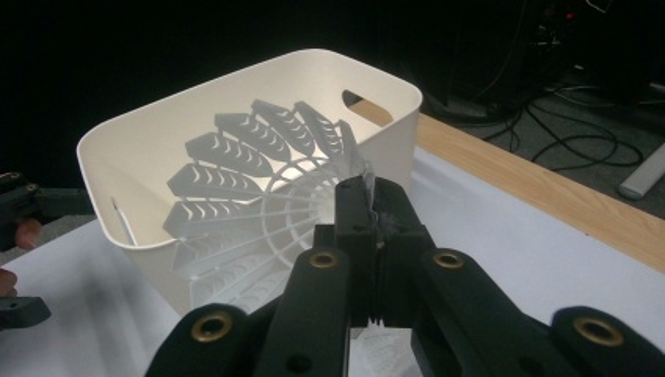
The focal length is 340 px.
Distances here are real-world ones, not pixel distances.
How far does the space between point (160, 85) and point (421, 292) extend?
1.175 metres

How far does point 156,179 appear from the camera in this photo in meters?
0.350

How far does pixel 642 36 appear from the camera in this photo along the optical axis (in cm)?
123.5

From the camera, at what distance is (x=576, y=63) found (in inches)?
71.57

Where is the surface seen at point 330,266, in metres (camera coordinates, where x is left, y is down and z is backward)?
(0.000, 0.016, -0.072)

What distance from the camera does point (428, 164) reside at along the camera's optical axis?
444mm

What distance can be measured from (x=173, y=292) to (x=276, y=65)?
0.841 feet

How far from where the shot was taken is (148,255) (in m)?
0.190

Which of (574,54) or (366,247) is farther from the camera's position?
(574,54)

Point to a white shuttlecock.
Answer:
(259,195)

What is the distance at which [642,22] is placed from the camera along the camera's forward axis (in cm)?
121.7

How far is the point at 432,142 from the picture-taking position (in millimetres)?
512

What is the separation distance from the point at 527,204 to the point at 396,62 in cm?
132.3

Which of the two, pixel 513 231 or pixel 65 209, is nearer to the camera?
pixel 65 209

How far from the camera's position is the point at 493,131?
155.0 cm

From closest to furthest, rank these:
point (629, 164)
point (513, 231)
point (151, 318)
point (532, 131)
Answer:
point (151, 318) → point (513, 231) → point (629, 164) → point (532, 131)

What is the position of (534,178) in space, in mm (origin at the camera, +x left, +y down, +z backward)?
(-260, -12, -436)

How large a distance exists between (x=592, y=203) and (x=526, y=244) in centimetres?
12.9
